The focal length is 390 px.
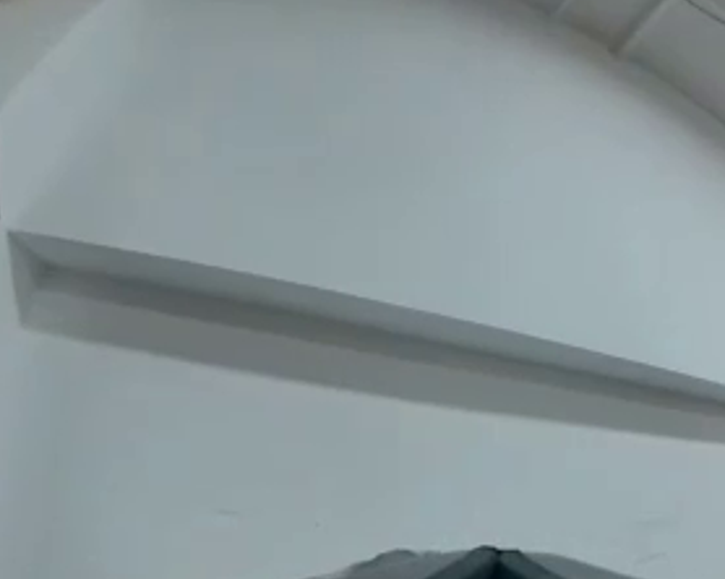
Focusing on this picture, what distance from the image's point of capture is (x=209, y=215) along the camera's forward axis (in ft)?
2.687

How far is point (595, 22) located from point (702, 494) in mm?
1995

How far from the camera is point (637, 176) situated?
1.118 m

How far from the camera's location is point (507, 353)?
0.907 meters

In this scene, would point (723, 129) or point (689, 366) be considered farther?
point (723, 129)

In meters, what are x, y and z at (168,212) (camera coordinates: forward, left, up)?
(0.811, 0.391, 0.158)

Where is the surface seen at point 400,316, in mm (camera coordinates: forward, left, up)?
(833, -77, -56)

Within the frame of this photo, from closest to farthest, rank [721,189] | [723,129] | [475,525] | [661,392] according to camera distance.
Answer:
[475,525]
[661,392]
[721,189]
[723,129]

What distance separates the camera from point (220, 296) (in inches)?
35.07

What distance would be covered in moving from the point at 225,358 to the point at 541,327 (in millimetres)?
690

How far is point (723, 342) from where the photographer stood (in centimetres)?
87.7

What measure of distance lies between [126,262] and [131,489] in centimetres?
44.5

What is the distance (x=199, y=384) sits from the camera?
82.8 centimetres

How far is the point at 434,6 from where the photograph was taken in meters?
1.316

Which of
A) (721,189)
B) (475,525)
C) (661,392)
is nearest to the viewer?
(475,525)

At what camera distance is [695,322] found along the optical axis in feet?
2.920

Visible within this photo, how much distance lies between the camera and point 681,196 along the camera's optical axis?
3.711ft

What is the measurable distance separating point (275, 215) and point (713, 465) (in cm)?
146.4

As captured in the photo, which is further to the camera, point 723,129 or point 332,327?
point 723,129

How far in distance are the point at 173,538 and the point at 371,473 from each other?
423 mm

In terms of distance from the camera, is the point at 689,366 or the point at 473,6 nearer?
the point at 689,366

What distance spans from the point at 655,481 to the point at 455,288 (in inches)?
32.44

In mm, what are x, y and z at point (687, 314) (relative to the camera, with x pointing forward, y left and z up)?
(898, -937, -39)
